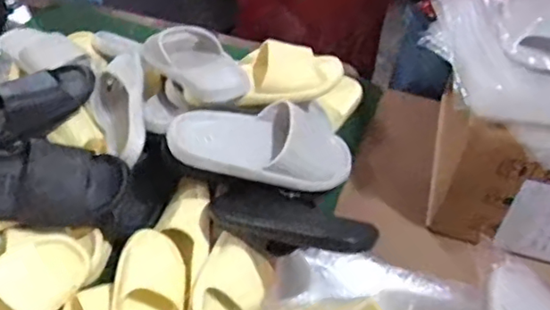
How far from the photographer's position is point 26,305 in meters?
0.72

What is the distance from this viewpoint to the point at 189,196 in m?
0.87

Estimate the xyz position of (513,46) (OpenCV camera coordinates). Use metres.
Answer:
(0.335, -0.152, 0.850)

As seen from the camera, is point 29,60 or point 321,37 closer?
point 29,60

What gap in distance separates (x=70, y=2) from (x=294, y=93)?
0.80m

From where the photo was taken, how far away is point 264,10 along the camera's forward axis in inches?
66.06

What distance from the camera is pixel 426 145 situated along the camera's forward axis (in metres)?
1.20

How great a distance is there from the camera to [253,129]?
0.83m

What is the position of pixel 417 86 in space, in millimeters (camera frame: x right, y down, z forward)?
(302, -146, 1273)

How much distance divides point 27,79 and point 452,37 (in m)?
0.65

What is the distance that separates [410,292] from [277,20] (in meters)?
1.00

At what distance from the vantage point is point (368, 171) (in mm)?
1055

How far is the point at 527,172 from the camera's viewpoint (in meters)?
0.84

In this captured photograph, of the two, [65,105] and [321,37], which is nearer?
[65,105]

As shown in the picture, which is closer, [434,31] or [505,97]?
[505,97]

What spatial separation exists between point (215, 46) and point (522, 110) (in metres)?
0.47

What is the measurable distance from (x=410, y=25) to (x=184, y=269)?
0.74 meters

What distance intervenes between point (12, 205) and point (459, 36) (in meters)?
0.70

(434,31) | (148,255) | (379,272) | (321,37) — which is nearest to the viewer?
(148,255)

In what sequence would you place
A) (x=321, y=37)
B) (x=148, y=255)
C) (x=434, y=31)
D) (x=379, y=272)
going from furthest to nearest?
(x=321, y=37) > (x=434, y=31) > (x=379, y=272) > (x=148, y=255)

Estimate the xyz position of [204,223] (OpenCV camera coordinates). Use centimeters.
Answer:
(-10.0, 9.7, 82.5)

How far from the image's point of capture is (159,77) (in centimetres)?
96.1

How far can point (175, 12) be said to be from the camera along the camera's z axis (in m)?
1.83
